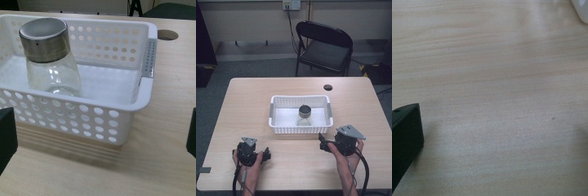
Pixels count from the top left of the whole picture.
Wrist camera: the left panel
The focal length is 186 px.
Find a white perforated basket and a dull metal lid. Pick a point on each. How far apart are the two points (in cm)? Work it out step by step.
White perforated basket: pixel (126, 124), depth ≈ 17.3 cm
Dull metal lid: pixel (49, 55), depth ≈ 18.8 cm
Difference across the image ≈ 10.1 cm
Depth difference = 18.8 − 17.3 = 1.5 cm
Distance = √(difference across the image² + depth difference²) = √(10.1² + 1.5²) = 10.2 cm
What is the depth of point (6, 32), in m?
0.332
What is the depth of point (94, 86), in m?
0.284
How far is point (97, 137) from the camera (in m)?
0.205
